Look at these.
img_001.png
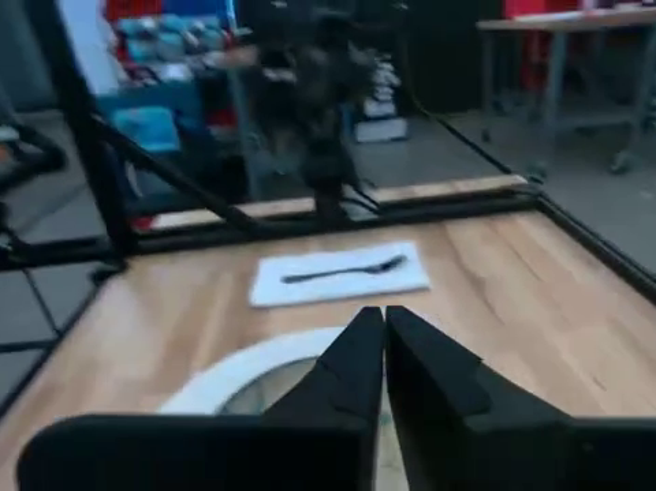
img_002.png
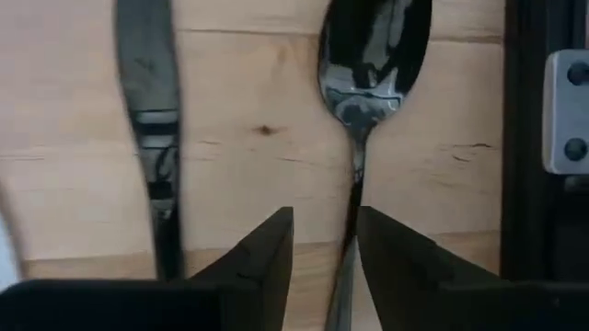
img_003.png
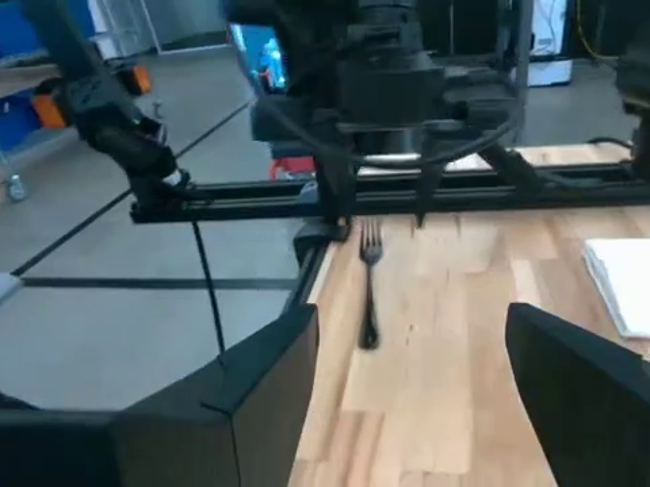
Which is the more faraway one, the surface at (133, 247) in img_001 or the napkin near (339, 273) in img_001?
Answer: the surface at (133, 247) in img_001
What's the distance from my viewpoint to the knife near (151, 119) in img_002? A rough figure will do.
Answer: ~0.1 metres
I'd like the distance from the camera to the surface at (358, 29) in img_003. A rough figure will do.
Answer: ~0.3 metres
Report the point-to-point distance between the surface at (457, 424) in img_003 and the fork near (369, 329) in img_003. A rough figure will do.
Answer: ~0.1 metres
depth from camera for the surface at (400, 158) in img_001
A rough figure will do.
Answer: ~3.6 metres
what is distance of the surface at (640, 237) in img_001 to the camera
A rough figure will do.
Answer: ~2.1 metres
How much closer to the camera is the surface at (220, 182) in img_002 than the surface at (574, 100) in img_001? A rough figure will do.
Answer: 3.1 metres
